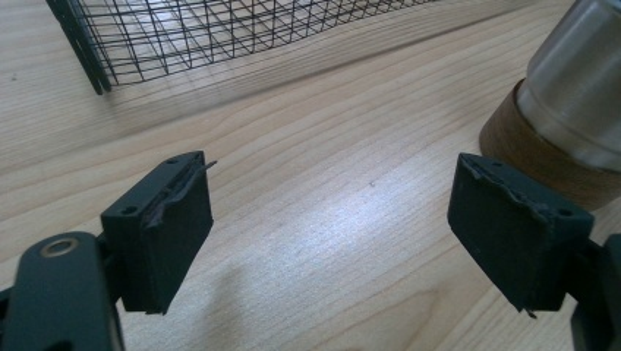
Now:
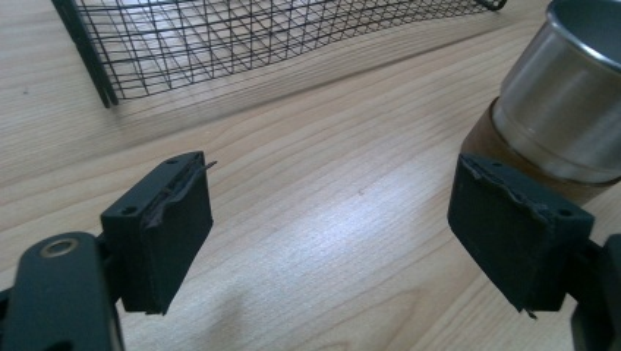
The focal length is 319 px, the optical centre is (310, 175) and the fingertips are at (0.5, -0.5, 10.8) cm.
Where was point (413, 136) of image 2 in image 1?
[428, 123]
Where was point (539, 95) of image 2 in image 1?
[575, 74]
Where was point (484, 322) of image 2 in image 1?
[509, 326]
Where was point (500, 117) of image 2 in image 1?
[526, 101]
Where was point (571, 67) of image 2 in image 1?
[617, 39]
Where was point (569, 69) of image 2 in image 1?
[614, 41]
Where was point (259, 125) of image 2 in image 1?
[263, 112]
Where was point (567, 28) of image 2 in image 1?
out of view
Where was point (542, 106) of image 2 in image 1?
[579, 85]
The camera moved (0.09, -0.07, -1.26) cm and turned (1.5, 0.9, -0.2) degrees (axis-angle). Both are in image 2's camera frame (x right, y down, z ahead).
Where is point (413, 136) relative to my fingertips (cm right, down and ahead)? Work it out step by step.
Match in image 1: (428, 123)
Lens distortion: small
With the camera's turn undone = (428, 123) rotated by (-1.5, -0.9, 0.2) degrees = (422, 132)
Shift in x = 422 - 413 = 9 px, too small to triangulate
Estimated depth ~ 20.0 cm
Right of the camera = (x - centre x) * depth / focal length = (413 - 310) * 20.0 / 319 = 6.5 cm
Down from the camera = (y - centre y) * depth / focal length = (136 - 175) * 20.0 / 319 = -2.4 cm
From the fingertips = (right, down, depth) - fingertips = (6.5, -2.4, 20.0) - (0.5, -0.5, 10.8) = (6.0, -1.9, 9.2) cm
Between the fingers? no
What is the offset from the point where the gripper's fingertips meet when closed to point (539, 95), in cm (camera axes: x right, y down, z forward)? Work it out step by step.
Match in image 1: (575, 74)
Lens distortion: small
With the camera's turn undone = (575, 74) rotated by (-1.5, -0.9, 0.2) degrees = (565, 85)
Shift in x = 565 - 539 = 26 px
Pixels from centre = 565 - 310 = 255 px
Depth = (focal length * move right - pixels from centre * move ahead) / shift = (319 * 0.09 - 255 * (-1.26)) / 26 = (28.71 - (-321.3)) / 26 = 350.01 / 26 = 13.5 cm
Right of the camera = (x - centre x) * depth / focal length = (539 - 310) * 13.5 / 319 = 9.7 cm
Down from the camera = (y - centre y) * depth / focal length = (95 - 175) * 13.5 / 319 = -3.4 cm
From the fingertips = (right, down, depth) - fingertips = (9.7, -3.4, 13.5) - (0.5, -0.5, 10.8) = (9.2, -2.9, 2.7) cm
Between the fingers? no
